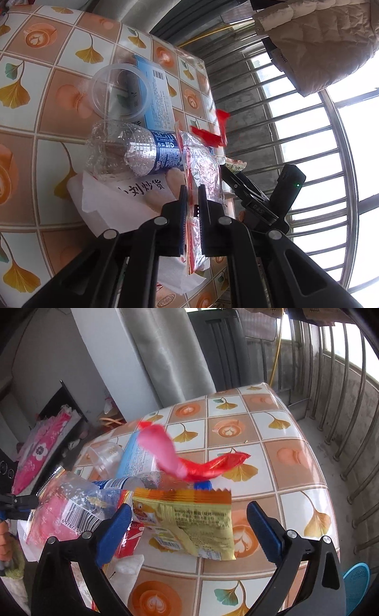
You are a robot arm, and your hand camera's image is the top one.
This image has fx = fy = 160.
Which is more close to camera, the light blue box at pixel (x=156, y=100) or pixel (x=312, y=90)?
the light blue box at pixel (x=156, y=100)
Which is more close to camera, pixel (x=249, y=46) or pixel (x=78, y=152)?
pixel (x=78, y=152)
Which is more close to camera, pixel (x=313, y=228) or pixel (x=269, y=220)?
pixel (x=269, y=220)
